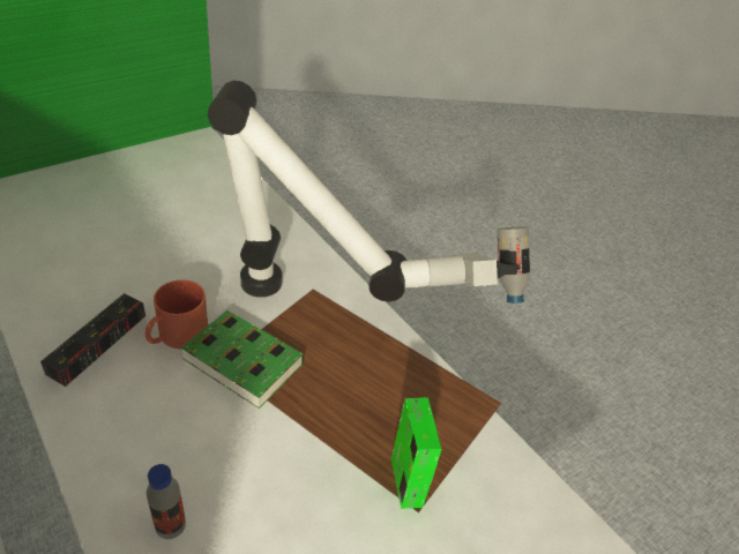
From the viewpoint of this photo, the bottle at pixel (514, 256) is 1.149 meters away.
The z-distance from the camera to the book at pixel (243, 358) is 1.098 meters.
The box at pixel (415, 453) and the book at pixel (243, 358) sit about 0.383 meters from each other.
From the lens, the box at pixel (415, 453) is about 0.860 meters away.
